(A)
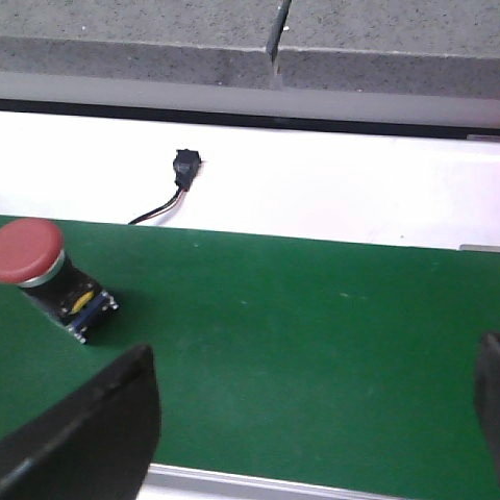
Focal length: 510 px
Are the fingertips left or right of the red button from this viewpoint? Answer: right
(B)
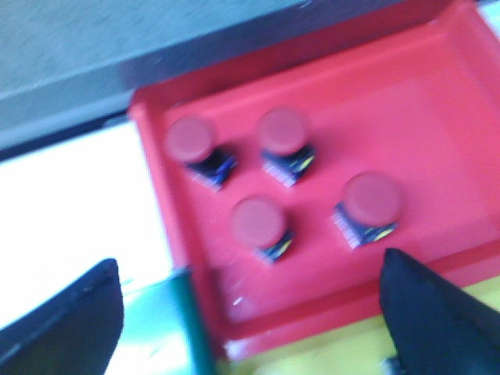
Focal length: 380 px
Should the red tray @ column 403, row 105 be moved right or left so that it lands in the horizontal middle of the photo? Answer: left
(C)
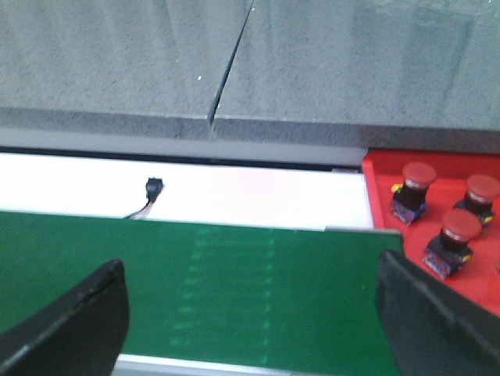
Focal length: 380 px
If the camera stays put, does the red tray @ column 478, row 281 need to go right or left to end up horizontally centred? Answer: left
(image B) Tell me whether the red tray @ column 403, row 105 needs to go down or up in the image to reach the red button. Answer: down
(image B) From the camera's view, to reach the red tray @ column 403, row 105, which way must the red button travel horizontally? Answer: right
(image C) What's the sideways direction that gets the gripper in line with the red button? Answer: right
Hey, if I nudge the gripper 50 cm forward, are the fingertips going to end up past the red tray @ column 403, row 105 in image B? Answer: yes
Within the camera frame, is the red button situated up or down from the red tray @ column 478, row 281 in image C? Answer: up
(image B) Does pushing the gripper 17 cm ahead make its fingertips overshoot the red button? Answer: yes
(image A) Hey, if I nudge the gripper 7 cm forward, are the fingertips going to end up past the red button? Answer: no
